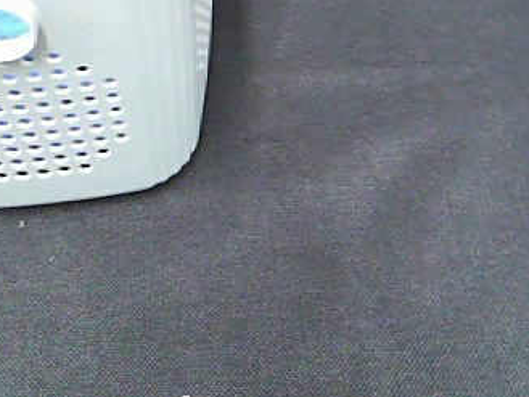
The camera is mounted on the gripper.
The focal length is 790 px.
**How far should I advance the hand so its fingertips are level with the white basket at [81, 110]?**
Approx. 23.4 centimetres.

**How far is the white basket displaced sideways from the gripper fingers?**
Close to 7.0 centimetres to the left.

